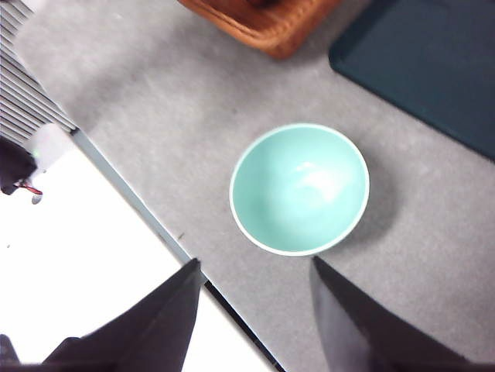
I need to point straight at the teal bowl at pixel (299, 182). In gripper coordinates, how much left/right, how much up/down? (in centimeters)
right: 4.7 centimeters / down: 5.4 centimeters
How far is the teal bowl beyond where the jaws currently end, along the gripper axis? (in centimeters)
approx. 22.8 centimeters
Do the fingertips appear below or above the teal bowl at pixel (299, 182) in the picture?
below
